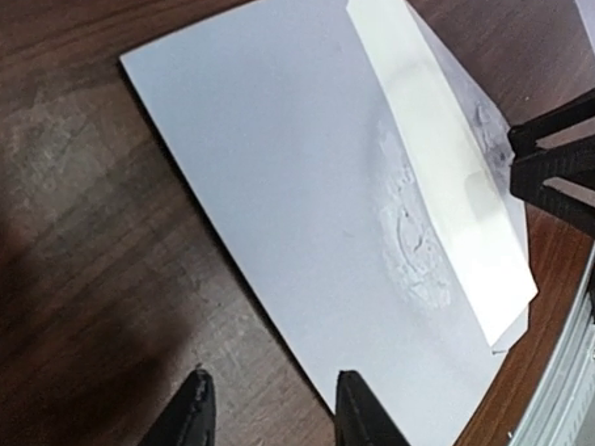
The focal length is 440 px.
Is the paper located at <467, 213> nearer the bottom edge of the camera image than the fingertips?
no
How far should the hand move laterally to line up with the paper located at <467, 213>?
right 3.7 inches
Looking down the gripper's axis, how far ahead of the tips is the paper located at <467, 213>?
approximately 4.3 inches
